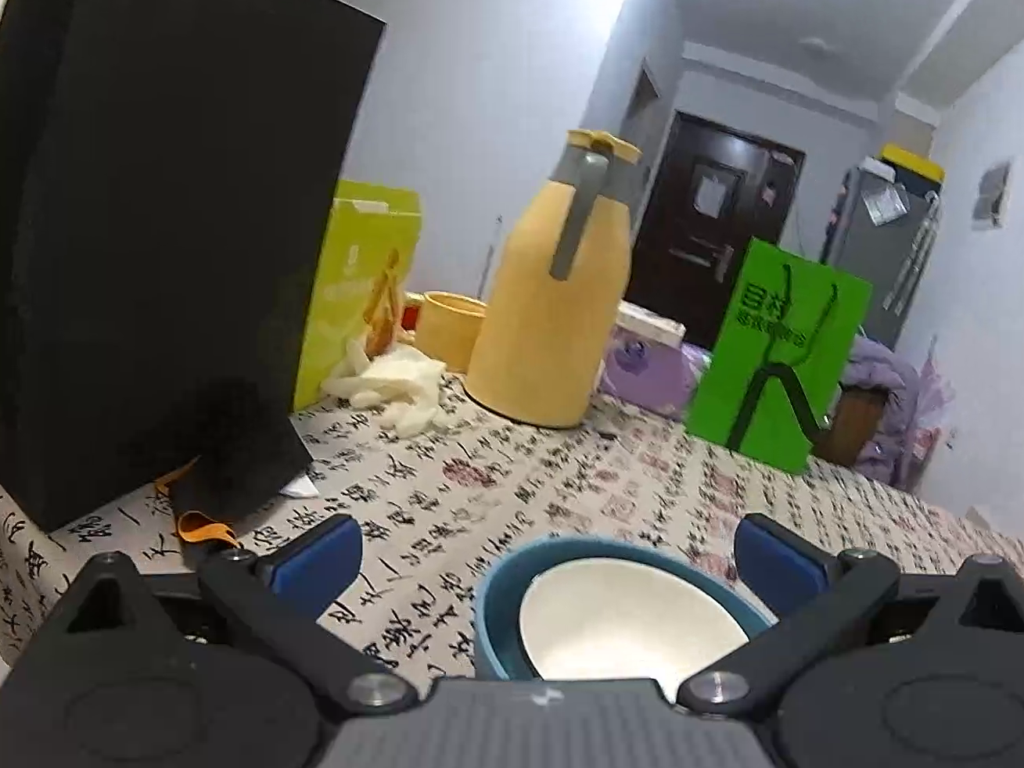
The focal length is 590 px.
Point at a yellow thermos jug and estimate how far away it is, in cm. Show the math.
Position in the image: (562, 272)
Opposite edges: (516, 420), (607, 133)
Span in the image = sqrt((607 - 516)^2 + (420 - 133)^2) = 301 px
Physical span ≈ 32.2 cm
Depth = focal length * physical span / span in the image = 590 * 32.2 / 301 = 63.1 cm
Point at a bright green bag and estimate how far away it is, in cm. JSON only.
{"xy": [793, 318], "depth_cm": 72.1}
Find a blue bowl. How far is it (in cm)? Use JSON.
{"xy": [497, 601], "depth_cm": 23.8}
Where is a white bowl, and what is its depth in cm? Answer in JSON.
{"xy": [593, 619], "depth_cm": 28.7}
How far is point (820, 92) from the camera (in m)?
4.222
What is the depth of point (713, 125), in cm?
477.3
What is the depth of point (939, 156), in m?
2.983
